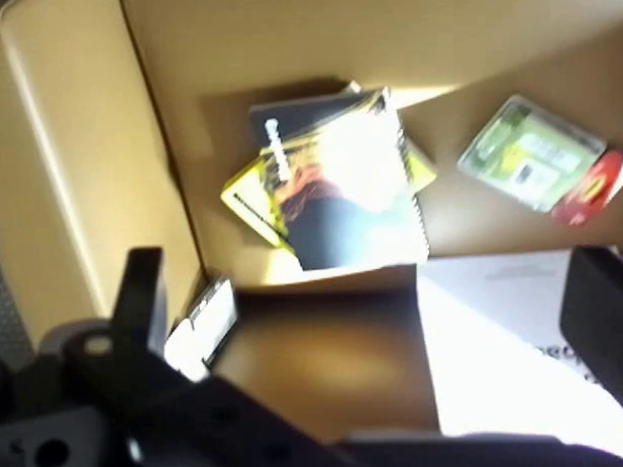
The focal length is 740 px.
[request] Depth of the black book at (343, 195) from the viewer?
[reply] 32.6 in.
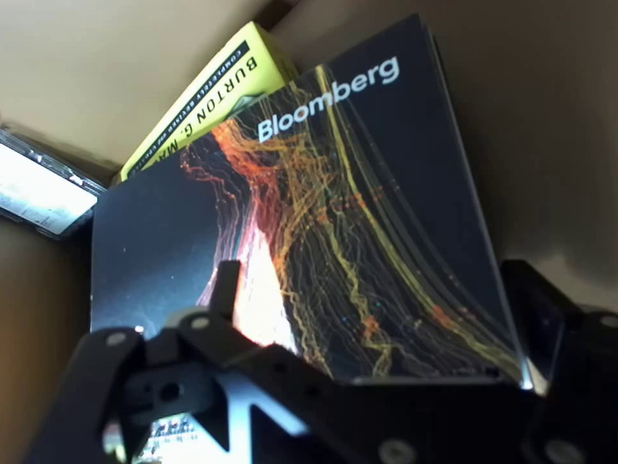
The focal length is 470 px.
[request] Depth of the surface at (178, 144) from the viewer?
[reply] 11.2 in.
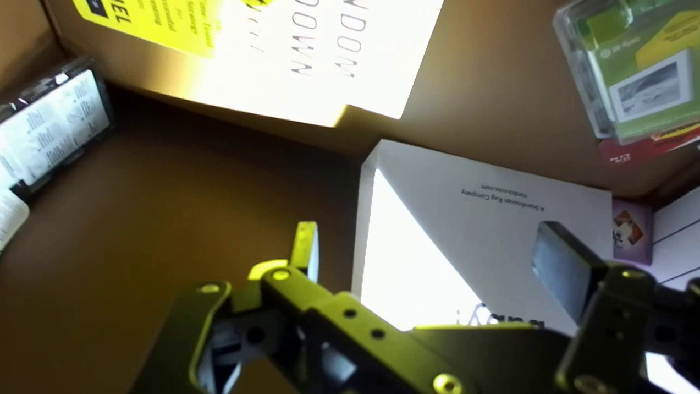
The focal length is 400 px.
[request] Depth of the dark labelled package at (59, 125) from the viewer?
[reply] 13.8 in.
